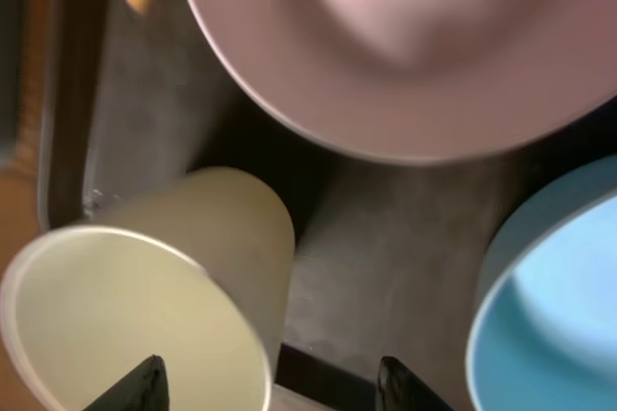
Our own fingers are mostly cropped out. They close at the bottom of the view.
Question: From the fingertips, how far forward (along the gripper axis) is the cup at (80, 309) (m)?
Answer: 0.038 metres

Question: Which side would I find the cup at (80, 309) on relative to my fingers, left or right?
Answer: left

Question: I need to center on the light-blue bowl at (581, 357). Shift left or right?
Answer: right

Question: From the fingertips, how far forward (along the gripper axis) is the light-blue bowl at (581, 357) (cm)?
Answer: 6.2 centimetres

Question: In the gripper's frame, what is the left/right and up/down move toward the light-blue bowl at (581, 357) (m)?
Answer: right: 0.124 metres and down: 0.042 metres

